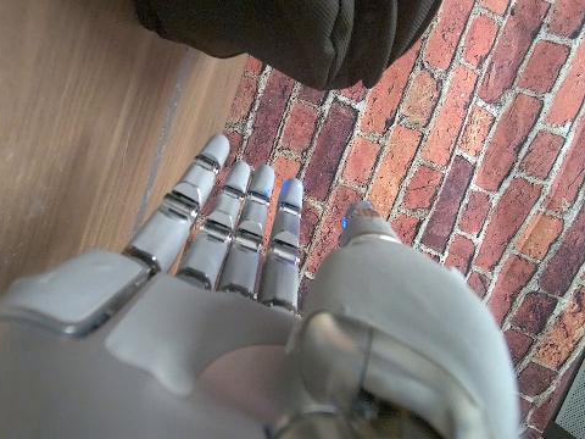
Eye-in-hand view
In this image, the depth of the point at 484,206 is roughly 62.6 centimetres.
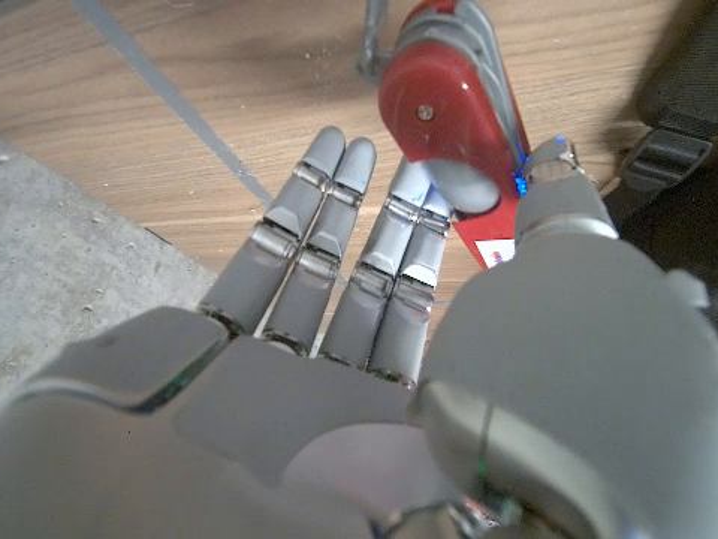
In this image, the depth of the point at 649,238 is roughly 23.7 centimetres.
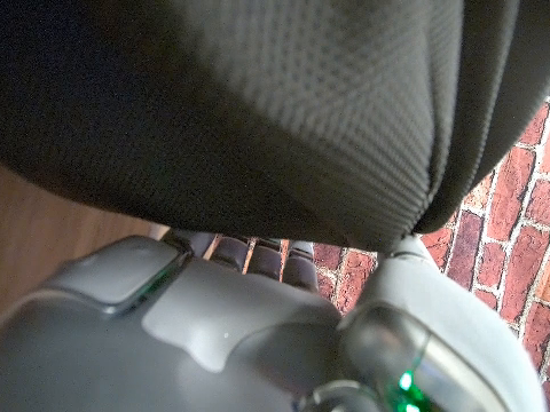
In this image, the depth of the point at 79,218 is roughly 14.6 centimetres.
